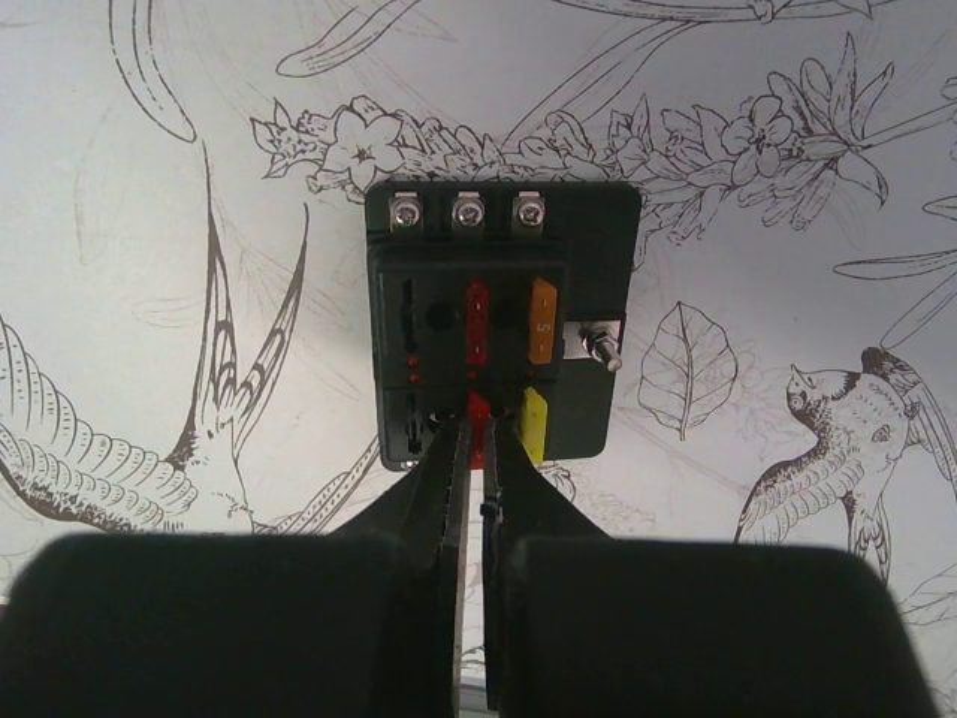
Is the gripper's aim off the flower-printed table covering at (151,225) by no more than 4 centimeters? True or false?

False

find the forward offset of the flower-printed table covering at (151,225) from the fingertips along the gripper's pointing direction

The flower-printed table covering at (151,225): 34 millimeters.

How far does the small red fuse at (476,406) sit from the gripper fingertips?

It's 9 millimeters.

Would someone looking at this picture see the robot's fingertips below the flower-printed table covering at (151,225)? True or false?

True.

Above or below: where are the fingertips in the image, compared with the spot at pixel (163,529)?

In the image, the fingertips are above the spot at pixel (163,529).

